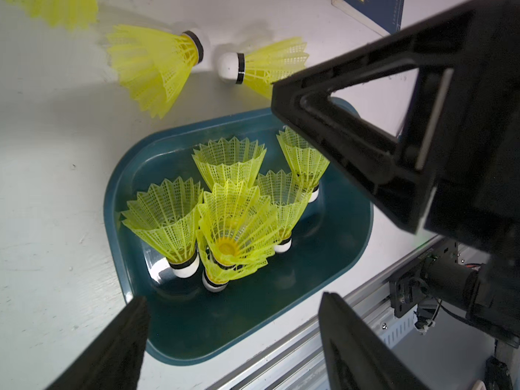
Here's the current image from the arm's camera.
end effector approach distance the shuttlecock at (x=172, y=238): 8 cm
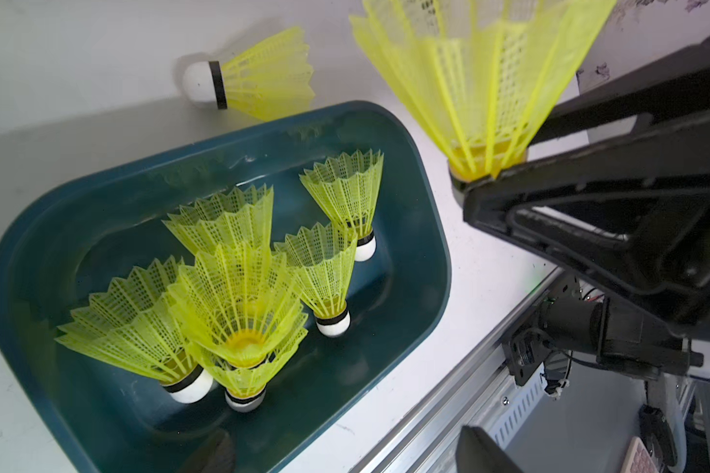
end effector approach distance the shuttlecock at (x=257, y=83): 17 cm
